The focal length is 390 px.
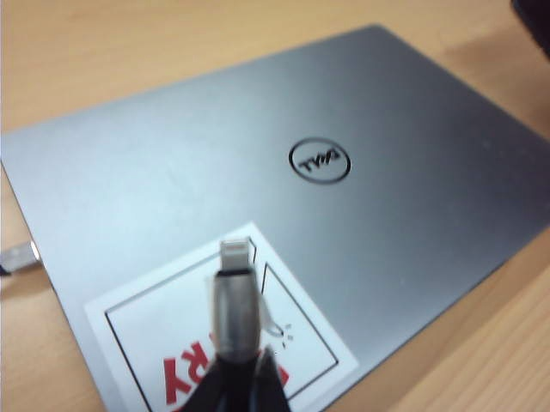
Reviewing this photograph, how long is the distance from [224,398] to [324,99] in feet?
0.81

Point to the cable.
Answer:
[234, 300]

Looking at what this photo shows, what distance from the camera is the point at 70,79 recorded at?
12.07 inches

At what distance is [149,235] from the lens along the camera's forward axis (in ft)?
0.67

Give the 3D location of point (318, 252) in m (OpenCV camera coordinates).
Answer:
(0.019, 0.025, 0.208)

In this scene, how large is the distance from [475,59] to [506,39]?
0.07m

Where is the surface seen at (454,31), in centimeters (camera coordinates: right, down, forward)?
(18.3, -18.8, 41.9)

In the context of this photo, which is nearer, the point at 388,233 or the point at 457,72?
the point at 388,233

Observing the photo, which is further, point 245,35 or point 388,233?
point 245,35

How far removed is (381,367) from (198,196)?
0.437ft

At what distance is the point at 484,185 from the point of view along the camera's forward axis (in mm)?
253

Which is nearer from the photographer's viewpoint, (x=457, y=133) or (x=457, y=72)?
(x=457, y=133)

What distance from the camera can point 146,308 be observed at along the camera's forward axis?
0.18 metres

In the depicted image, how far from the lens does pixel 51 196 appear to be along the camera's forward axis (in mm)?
212

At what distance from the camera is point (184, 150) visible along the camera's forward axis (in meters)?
0.24

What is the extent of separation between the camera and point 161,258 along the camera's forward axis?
0.20 meters

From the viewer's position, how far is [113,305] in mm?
180

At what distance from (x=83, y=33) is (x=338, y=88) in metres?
0.23
